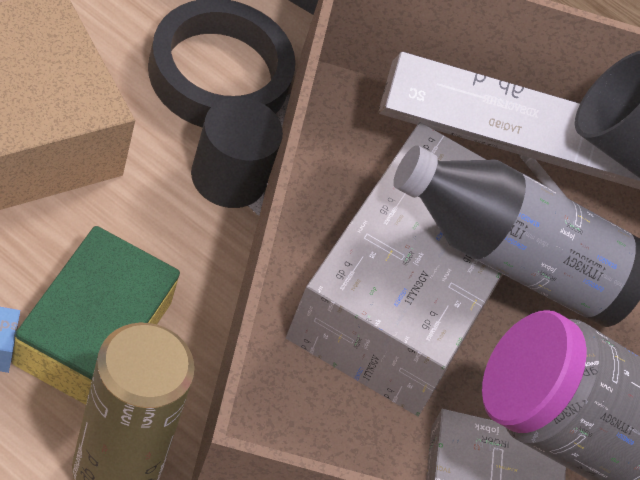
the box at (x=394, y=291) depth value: 1107 mm
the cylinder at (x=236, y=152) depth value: 1156 mm
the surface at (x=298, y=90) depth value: 1145 mm
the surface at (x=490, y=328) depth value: 1186 mm
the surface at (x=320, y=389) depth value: 1129 mm
